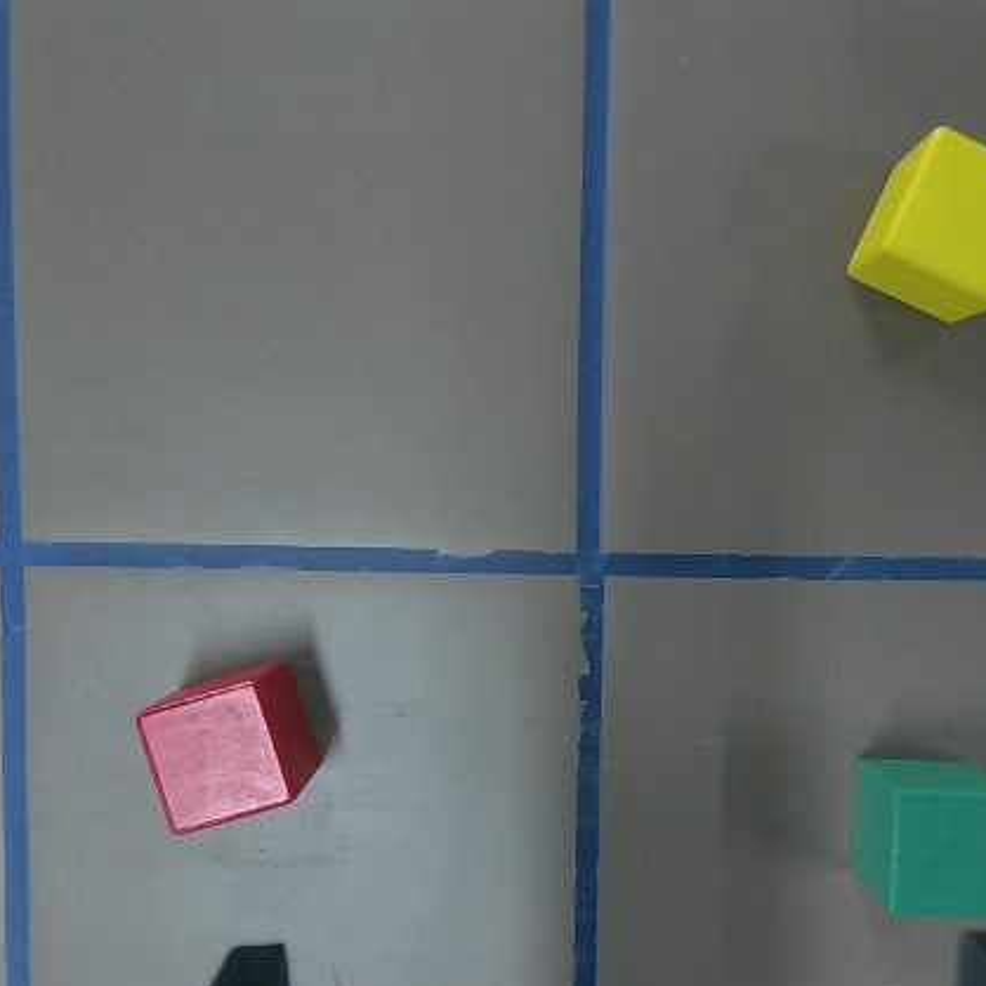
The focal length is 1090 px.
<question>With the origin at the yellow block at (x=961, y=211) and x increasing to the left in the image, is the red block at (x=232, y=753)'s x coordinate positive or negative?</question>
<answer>Positive.</answer>
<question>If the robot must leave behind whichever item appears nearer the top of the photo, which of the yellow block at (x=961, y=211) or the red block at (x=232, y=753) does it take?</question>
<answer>The red block.</answer>
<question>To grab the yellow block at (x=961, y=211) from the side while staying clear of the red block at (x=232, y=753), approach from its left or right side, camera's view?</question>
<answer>Right.</answer>
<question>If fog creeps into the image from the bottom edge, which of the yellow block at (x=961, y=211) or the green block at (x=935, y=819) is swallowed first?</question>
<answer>The green block.</answer>
